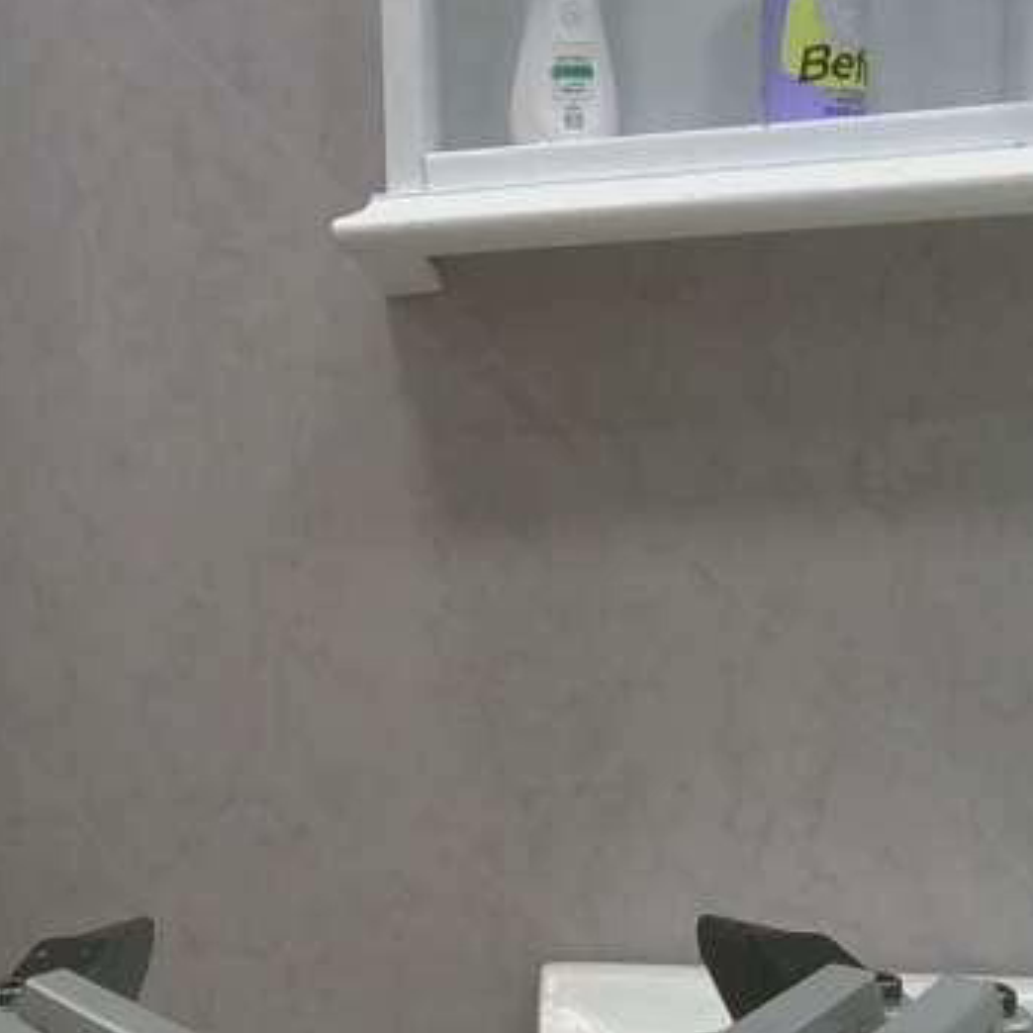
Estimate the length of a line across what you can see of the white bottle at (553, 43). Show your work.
Physical size ~ 3.7 cm
Edges: (523, 43), (607, 43)
Size in pixels = 607 - 523 = 84 px
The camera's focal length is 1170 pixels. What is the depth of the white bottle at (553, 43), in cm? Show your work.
Distance = focal length * physical size / size in pixels = 1170 * 3.7 / 84 = 51.5 cm
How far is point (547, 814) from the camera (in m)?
0.636
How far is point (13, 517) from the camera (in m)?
0.671
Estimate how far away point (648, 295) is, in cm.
58.7
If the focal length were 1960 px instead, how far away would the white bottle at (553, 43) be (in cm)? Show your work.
Distance = focal length * physical size / size in pixels = 1960 * 3.7 / 84 = 86.3 cm
